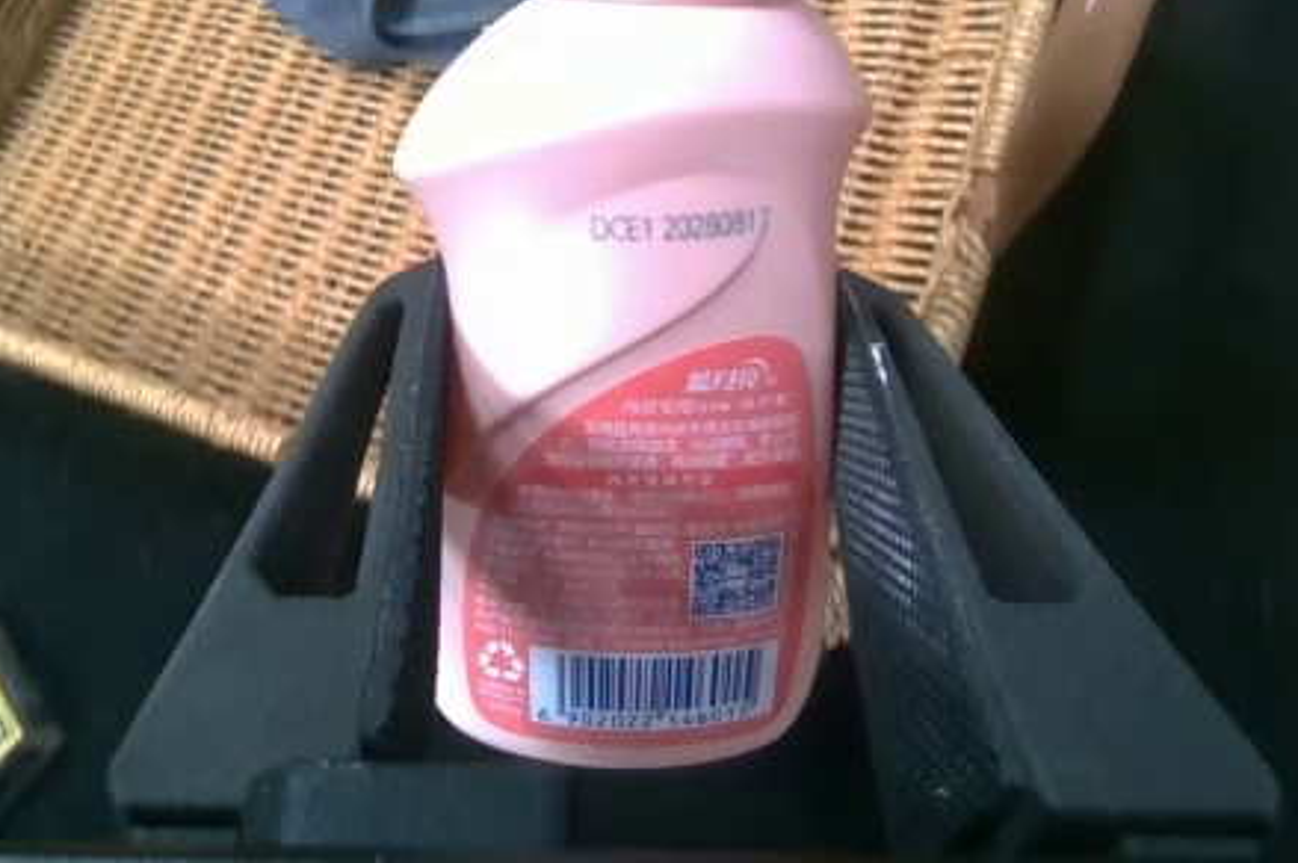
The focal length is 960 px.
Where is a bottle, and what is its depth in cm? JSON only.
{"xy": [634, 134], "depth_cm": 9.3}
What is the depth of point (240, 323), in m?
0.328
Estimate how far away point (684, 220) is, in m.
0.096
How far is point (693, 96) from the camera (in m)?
0.092
